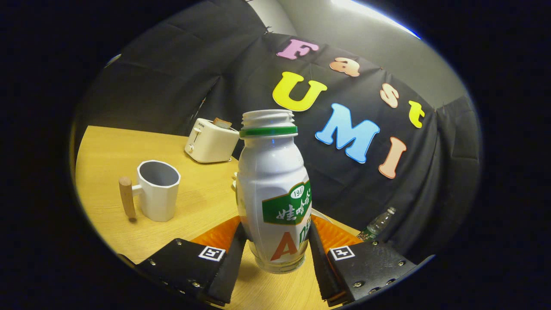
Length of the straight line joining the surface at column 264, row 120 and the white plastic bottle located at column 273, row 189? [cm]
4.8 centimeters.
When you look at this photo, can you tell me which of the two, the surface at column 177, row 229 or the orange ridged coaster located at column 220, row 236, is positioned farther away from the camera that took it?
The surface at column 177, row 229.
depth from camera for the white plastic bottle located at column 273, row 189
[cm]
8.1 centimeters.
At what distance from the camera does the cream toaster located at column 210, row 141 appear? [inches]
21.0 inches.
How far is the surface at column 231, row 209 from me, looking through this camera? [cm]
36.8 centimeters.
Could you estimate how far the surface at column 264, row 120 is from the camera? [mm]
84 millimeters.
